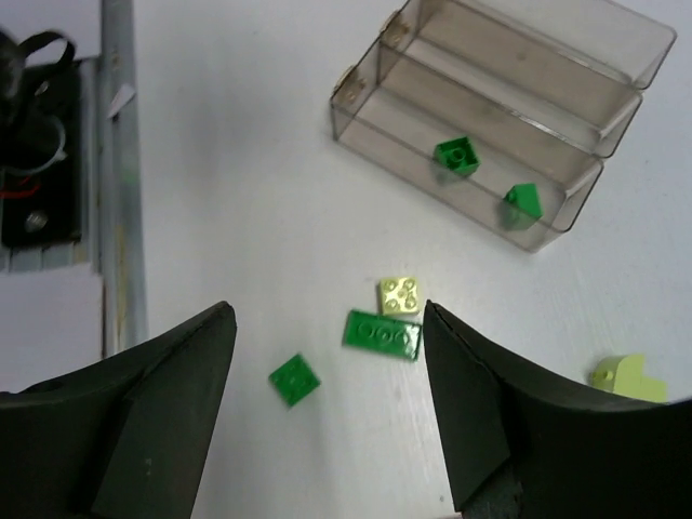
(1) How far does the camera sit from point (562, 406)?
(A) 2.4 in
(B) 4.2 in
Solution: (A)
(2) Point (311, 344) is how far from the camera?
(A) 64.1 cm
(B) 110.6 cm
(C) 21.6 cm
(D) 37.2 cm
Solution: (D)
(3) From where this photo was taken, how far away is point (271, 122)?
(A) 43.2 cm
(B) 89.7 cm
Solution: (A)
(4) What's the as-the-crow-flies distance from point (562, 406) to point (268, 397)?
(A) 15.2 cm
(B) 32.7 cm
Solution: (B)
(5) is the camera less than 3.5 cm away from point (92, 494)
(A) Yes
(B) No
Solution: (B)
